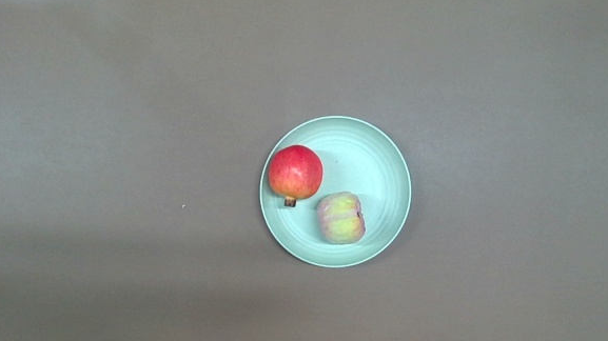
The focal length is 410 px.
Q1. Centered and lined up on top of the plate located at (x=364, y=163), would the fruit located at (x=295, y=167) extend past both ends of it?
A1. no

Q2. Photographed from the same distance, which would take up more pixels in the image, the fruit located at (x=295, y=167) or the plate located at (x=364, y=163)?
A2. the plate

